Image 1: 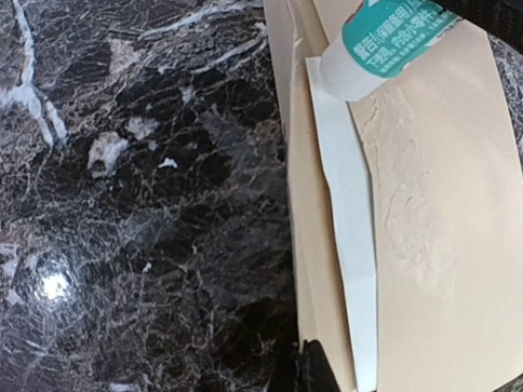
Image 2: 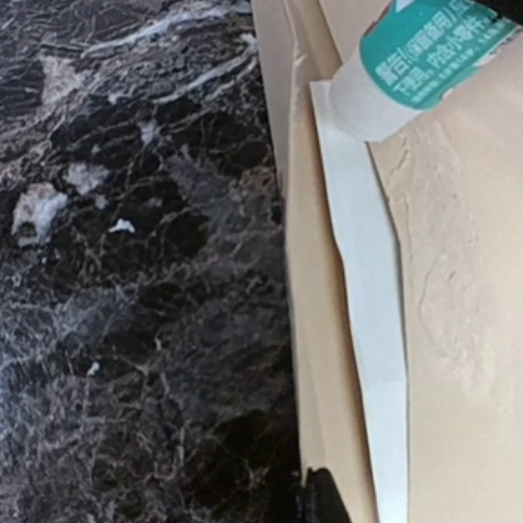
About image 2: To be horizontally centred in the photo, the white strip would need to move left.
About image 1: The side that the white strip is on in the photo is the right.
